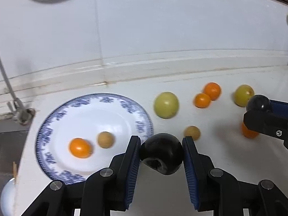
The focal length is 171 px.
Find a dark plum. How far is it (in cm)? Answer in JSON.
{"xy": [161, 153], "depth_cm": 10.7}
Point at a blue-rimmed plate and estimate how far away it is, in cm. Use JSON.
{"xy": [141, 109], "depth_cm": 32.5}
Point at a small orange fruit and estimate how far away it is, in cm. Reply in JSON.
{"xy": [80, 147], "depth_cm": 23.1}
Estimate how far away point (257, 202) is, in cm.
6.1
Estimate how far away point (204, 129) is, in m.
0.30
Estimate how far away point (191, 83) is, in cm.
42.8
